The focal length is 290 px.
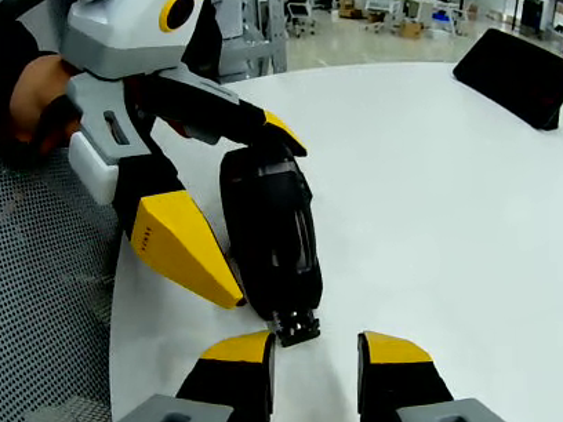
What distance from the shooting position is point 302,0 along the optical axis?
2.95m

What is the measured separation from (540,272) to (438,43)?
4.00m

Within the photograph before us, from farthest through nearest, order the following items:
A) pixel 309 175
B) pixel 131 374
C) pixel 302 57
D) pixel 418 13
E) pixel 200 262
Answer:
pixel 418 13 → pixel 302 57 → pixel 309 175 → pixel 131 374 → pixel 200 262

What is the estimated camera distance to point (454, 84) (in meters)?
0.43

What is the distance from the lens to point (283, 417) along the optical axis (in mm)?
137

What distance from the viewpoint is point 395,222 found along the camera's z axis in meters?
0.23

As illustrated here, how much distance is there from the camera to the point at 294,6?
116.64 inches

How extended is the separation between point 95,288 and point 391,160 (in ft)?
1.02

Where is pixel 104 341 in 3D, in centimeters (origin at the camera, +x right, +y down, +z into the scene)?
(-14.9, 10.9, 19.3)

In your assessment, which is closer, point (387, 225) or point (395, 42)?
point (387, 225)

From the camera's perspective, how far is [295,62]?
258.6cm

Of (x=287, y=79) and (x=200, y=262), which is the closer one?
(x=200, y=262)

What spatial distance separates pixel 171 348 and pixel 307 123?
0.29 metres

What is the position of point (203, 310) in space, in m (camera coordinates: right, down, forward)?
(-0.055, 0.070, 0.192)

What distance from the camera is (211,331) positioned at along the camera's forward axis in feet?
0.59

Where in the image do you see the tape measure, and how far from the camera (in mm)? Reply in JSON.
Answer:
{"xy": [272, 237], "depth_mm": 149}

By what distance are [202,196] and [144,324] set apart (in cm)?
13.6

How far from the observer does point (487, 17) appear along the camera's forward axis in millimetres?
3449
